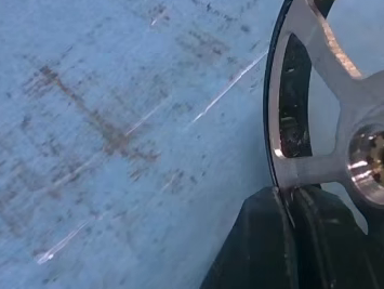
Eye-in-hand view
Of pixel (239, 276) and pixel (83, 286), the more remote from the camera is pixel (83, 286).
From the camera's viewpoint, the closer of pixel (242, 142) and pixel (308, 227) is pixel (308, 227).
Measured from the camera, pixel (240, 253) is 70 millimetres away.
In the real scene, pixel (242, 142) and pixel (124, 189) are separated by 38 millimetres, point to point.
